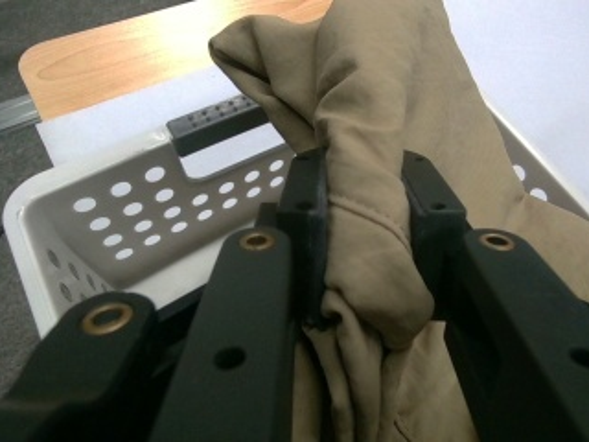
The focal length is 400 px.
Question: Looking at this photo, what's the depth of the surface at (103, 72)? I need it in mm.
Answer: approximately 319 mm

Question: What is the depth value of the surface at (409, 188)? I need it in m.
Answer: approximately 0.095 m

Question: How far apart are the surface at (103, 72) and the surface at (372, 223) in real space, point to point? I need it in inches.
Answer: approximately 12.0 in

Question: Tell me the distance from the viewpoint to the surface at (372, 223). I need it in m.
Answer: approximately 0.087 m

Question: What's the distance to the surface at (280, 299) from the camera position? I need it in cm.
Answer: approximately 6.5 cm

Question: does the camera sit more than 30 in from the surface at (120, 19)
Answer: yes

